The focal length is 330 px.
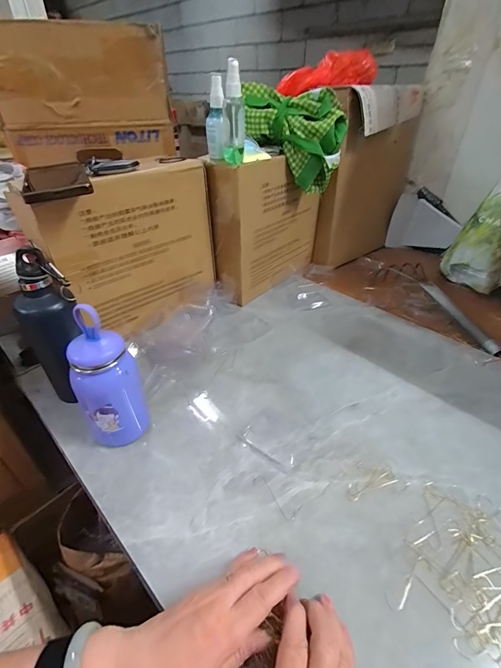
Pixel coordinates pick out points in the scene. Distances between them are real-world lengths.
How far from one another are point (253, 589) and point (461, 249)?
812 mm

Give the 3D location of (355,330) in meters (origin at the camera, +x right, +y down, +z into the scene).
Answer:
(0.208, -0.007, 0.645)

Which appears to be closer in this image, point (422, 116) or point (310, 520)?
point (310, 520)

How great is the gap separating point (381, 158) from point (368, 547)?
0.846 metres

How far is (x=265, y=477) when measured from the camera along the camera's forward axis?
0.398 meters

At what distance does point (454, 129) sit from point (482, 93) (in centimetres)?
8.0

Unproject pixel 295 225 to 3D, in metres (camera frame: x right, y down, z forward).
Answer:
(0.101, -0.246, 0.743)

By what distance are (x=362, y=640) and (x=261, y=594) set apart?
0.349 feet

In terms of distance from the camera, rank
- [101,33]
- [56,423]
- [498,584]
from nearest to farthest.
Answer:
[498,584], [56,423], [101,33]

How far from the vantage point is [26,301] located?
1.311 feet

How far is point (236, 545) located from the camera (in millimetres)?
341

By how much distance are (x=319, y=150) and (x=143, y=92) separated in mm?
366

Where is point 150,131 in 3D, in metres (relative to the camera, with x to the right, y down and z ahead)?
(-0.209, -0.425, 0.684)

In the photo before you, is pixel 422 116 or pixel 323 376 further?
pixel 422 116

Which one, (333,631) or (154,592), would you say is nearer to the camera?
(333,631)

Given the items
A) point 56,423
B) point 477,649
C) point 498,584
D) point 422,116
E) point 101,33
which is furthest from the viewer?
point 422,116

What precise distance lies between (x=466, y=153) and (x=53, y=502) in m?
1.300

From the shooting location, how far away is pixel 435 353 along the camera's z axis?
1.918 ft

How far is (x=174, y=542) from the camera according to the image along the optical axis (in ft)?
1.118

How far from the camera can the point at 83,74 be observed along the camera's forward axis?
61.7 cm

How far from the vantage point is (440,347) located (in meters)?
0.600

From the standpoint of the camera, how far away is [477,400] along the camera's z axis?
19.63 inches

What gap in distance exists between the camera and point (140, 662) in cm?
23.3
